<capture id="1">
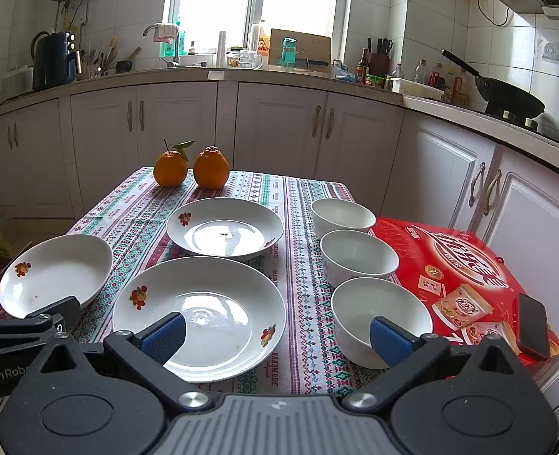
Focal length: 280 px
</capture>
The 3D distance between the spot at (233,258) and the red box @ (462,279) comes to 41.3 cm.
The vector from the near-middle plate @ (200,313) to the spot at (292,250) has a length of 19.1 cm.
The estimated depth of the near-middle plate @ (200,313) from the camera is 30.6 cm.
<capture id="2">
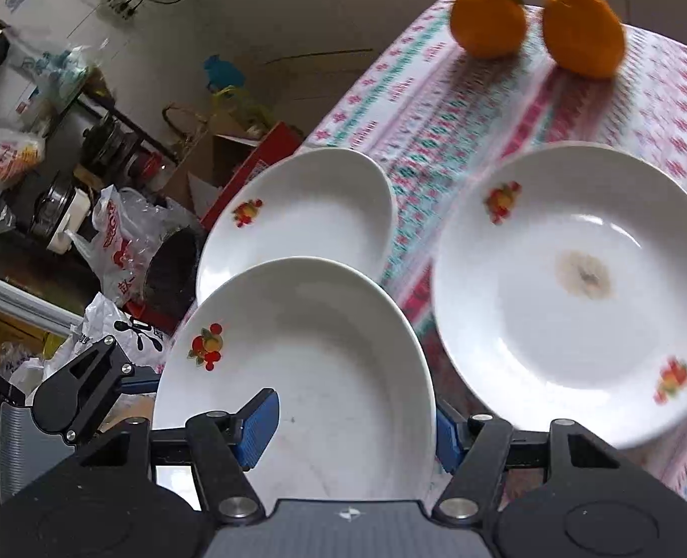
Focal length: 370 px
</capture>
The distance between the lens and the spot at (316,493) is 14.6 cm.
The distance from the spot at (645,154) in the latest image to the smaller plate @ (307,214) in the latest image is 28.8 cm.
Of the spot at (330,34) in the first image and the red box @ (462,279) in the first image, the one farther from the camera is the spot at (330,34) in the first image.
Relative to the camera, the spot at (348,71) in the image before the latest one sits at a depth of 147.6 cm.
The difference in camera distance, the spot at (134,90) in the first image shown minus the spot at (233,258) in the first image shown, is 68.4 cm.
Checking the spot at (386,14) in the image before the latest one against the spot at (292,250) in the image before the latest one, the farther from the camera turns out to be the spot at (386,14) in the image before the latest one.
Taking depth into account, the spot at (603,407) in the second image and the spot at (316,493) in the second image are 15.3 cm apart.
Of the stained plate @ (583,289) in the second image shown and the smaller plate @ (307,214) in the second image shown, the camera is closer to the stained plate.
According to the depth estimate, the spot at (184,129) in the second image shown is 146.3 cm from the camera.
